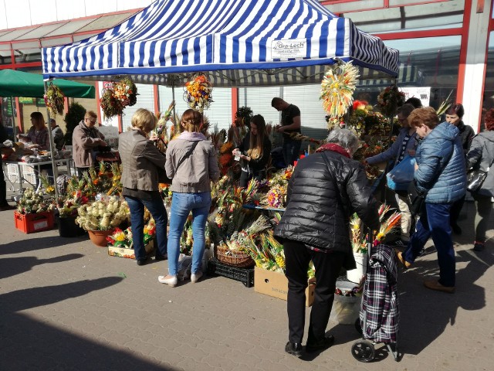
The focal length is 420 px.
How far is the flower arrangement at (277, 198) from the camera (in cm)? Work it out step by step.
Edges: (276, 185), (276, 208)
Physical size ~ 26.0 cm
Size in pixels = 208 - 185 = 23 px
Distance = focal length * physical size / size in pixels = 420 * 26.0 / 23 = 474.8 cm
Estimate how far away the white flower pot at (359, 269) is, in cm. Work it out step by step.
Edges: (364, 253), (352, 282)
Physical size ~ 29.5 cm
Size in pixels = sqrt((364 - 352)**2 + (282 - 253)**2) = 31 px
Distance = focal length * physical size / size in pixels = 420 * 29.5 / 31 = 399.7 cm
